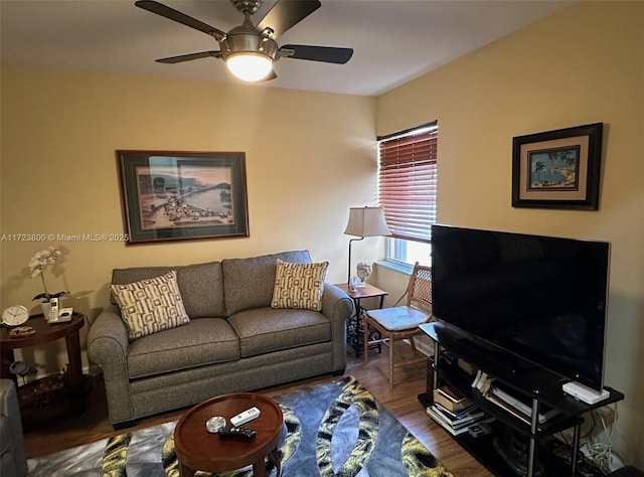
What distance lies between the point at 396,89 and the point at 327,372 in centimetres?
274

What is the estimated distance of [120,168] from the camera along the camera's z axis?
122 inches

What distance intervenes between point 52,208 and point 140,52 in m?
1.45

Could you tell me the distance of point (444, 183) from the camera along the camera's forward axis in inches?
121

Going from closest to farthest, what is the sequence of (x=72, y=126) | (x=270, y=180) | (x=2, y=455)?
(x=2, y=455) < (x=72, y=126) < (x=270, y=180)

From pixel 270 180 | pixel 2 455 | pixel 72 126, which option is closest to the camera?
pixel 2 455

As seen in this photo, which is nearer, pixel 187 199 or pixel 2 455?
pixel 2 455

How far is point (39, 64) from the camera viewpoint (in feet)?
9.11

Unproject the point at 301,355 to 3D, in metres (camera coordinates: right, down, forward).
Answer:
(-0.16, 0.92, 2.86)

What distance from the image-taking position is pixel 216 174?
11.2 feet

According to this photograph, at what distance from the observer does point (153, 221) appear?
3256 mm

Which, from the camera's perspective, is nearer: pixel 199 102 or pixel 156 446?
pixel 156 446

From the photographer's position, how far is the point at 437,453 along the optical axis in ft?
7.07

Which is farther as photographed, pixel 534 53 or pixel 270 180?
pixel 270 180

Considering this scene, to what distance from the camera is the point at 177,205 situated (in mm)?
3311

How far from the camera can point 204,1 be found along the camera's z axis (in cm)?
188

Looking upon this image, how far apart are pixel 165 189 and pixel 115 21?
1435 mm

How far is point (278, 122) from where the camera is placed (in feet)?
11.8

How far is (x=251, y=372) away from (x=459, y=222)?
1998 mm

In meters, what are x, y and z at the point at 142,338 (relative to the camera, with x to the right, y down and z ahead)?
(-1.29, 0.72, 2.61)

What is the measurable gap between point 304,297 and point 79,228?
6.44 feet

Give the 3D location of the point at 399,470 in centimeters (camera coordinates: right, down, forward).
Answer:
(43, 128, 201)

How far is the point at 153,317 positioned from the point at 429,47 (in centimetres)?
278
